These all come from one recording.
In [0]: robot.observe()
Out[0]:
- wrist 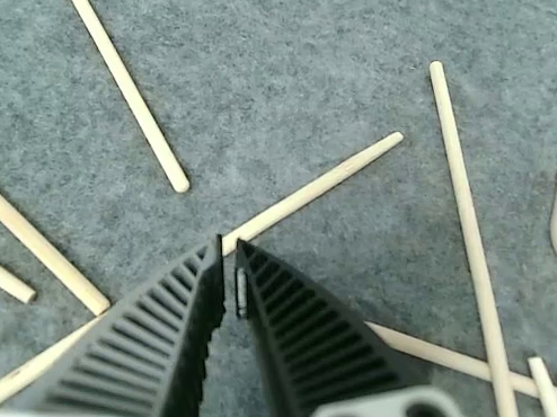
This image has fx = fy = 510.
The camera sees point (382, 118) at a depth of 192mm.
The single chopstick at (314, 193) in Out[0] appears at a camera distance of 174mm.
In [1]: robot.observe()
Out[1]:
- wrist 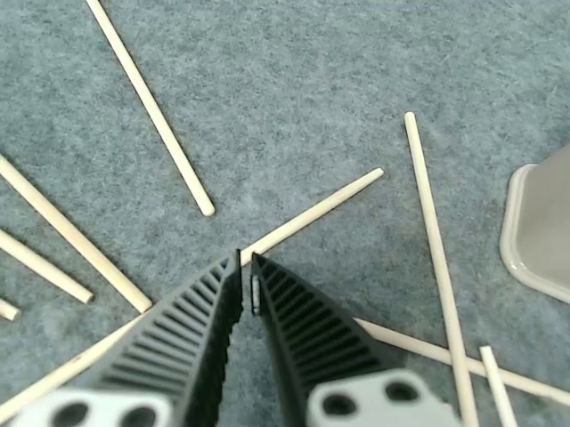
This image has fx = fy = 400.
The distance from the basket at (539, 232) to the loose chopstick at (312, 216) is 97mm.
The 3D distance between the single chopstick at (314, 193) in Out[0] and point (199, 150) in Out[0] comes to 43mm.
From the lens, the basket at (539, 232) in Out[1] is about 173mm away.
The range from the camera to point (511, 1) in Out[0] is 224mm.
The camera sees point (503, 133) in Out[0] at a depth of 197mm.
